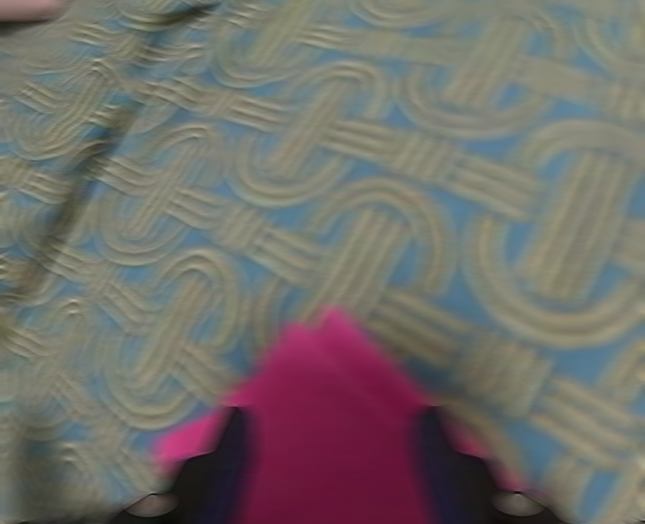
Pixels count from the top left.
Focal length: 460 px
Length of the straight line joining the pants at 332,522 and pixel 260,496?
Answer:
3.2cm
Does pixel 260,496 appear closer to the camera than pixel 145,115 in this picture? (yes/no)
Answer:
yes
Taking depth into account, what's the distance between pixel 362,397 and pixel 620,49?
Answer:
19.8cm
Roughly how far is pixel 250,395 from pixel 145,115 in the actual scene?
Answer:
19.8cm
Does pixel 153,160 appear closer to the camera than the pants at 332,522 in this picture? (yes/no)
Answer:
no
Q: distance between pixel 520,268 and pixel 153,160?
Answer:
21.6cm
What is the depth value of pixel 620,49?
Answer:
16.9cm
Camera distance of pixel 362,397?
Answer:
16.5cm
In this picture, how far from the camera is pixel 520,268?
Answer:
16.1cm
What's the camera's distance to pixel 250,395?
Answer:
18.3cm
